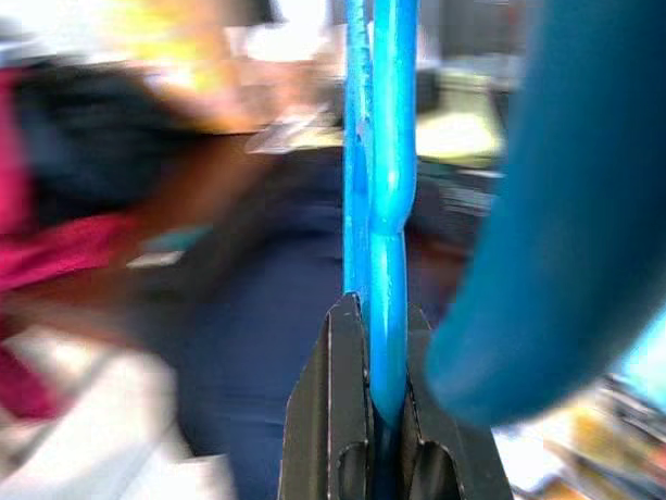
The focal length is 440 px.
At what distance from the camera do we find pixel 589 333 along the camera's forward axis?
0.043 m

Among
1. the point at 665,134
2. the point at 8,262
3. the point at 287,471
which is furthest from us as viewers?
the point at 8,262

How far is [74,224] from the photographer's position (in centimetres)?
57.4

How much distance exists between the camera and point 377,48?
0.072 m

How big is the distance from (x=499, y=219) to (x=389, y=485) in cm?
4.9

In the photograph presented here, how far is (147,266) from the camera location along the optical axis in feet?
1.539

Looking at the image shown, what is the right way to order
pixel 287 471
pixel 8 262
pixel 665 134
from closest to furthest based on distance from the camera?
1. pixel 665 134
2. pixel 287 471
3. pixel 8 262

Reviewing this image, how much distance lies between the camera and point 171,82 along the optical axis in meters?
0.749

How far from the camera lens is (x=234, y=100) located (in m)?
0.778

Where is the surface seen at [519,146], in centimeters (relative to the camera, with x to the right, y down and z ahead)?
(1.9, -1.1, 4.3)

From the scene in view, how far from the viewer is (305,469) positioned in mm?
61

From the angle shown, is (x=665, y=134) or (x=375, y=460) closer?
(x=665, y=134)

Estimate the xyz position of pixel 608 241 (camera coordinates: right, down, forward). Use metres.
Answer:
(0.024, -0.001, 0.038)

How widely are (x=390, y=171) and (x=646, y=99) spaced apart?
0.039 m

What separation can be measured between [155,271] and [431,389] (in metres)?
0.436

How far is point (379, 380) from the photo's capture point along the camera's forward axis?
0.070 meters

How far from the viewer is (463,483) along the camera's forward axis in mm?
59

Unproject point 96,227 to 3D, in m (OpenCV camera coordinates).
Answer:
(-0.317, -0.030, 0.576)

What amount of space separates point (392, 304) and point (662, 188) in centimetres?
4.0

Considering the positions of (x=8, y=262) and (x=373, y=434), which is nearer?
(x=373, y=434)

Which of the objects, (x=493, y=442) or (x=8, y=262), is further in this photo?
(x=8, y=262)

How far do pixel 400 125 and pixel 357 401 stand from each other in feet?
0.148
